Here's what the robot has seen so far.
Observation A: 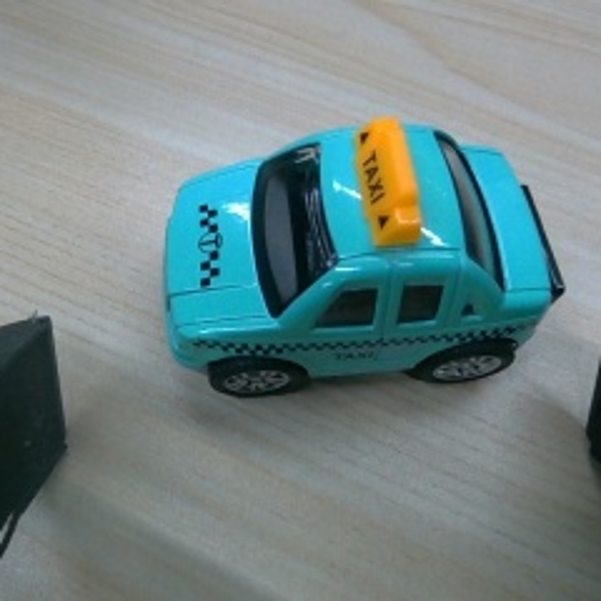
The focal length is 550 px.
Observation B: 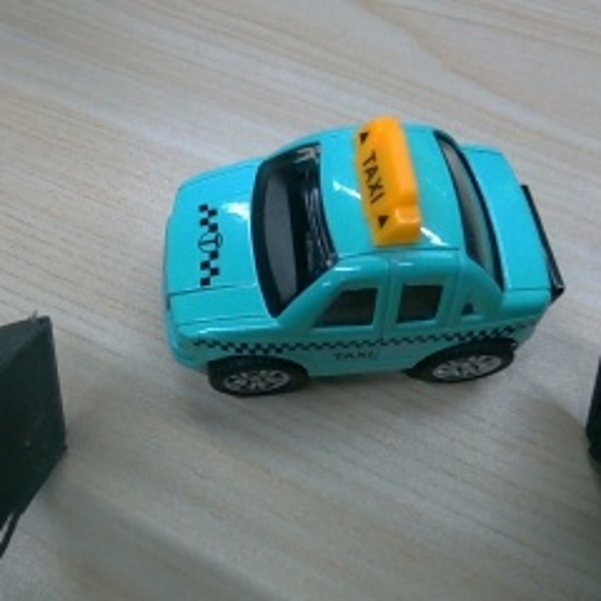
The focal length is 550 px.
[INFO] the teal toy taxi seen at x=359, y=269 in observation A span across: 4.0cm
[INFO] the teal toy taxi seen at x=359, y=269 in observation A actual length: 6.2cm
